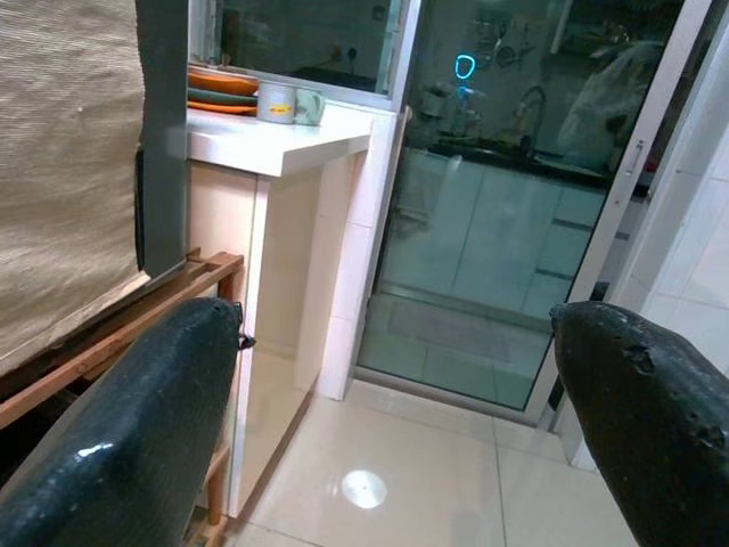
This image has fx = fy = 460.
how far away is the spot at <674, 41> from the camera in this shot
Report lengths in metres. Tell me briefly.
Answer:
1.017 m.
Which sits closer to the camera, the spot at <34, 141> or the spot at <326, 368>, in this frame? Tell me briefly.
Answer:
Looks like the spot at <34, 141>.
Range to the spot at <289, 128>, in metres? Tell me briefly.
Answer:
Roughly 0.891 m.
Not the pixel distance, the real one: how far is the spot at <685, 148> from the spot at <600, 80>, in metres? Tell me briefly.
Answer:
I'd say 0.247 m.
In three-dimensional space, how far apart are the spot at <674, 41> and the spot at <34, 141>, in metres? Tell me briefly.
Answer:
My estimate is 1.223 m.
How far back from the lens is the spot at <685, 148>, in metres? Tell me briefly.
Answer:
About 1.022 m.
How do the spot at <600, 80> and the spot at <130, 217> compare, which is closer to the camera? Tell me briefly.
Answer:
The spot at <130, 217> sits closer.
